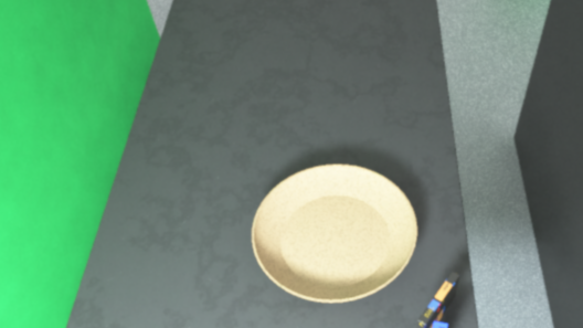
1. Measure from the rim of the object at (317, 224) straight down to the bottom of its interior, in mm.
32
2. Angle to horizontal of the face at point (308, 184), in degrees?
36
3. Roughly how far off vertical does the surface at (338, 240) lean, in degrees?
90
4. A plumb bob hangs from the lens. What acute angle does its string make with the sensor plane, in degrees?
49
